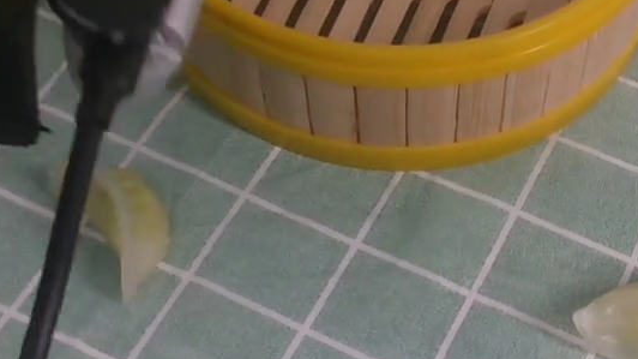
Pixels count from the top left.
depth reading for pixel column 212, row 174	43.4 centimeters
lens-to-pixel column 632, row 185 distance	41.6 centimeters
pixel column 174, row 37-pixel column 342, row 289 closer to camera	Pixel column 174, row 37
measured depth of pixel column 22, row 229	42.6 centimeters
camera-to-pixel column 480, row 155 distance	42.3 centimeters
sensor-to-pixel column 434, row 297 distance	39.6 centimeters
estimated 3D distance, pixel column 480, row 155 to pixel column 212, row 174	10.5 centimeters
real distance pixel column 632, row 185 to pixel column 434, row 297	9.2 centimeters
